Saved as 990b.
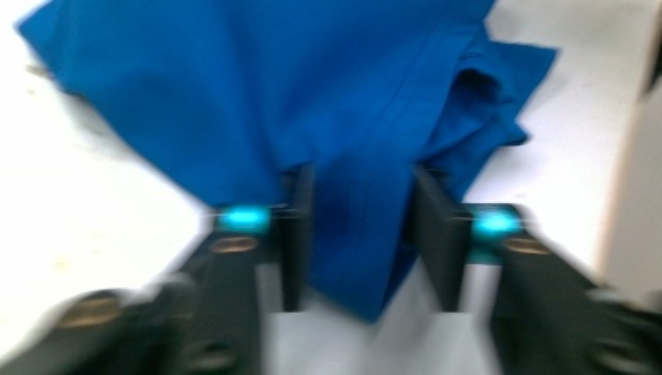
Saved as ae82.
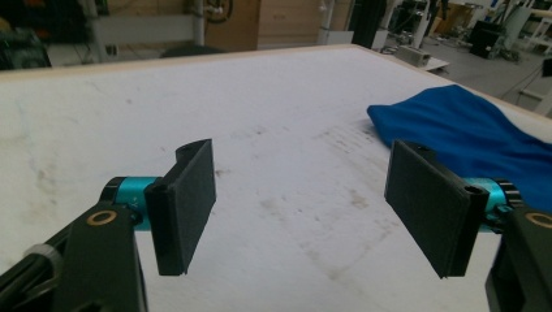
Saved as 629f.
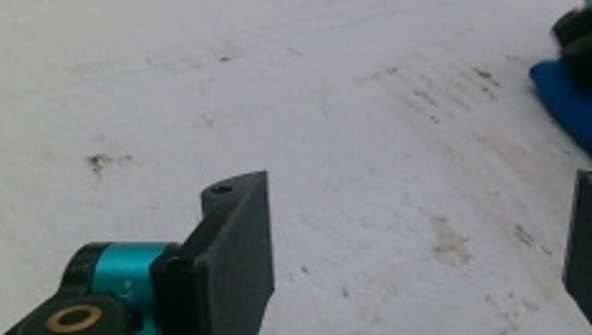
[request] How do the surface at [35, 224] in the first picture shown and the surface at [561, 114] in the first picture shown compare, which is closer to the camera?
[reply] the surface at [35, 224] in the first picture shown
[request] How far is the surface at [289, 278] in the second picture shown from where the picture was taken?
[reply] 16.8 cm
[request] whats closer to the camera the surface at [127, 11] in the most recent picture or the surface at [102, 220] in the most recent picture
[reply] the surface at [102, 220] in the most recent picture
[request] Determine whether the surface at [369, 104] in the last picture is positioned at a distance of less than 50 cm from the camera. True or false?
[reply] true
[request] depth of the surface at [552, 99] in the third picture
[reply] 25.0 cm
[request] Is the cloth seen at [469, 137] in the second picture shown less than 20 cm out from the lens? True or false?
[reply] false
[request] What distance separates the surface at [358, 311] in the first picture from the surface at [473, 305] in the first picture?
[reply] 3.1 cm
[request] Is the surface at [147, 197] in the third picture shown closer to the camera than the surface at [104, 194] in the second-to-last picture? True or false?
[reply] false
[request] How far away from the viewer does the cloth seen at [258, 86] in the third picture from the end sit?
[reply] 11.9 cm
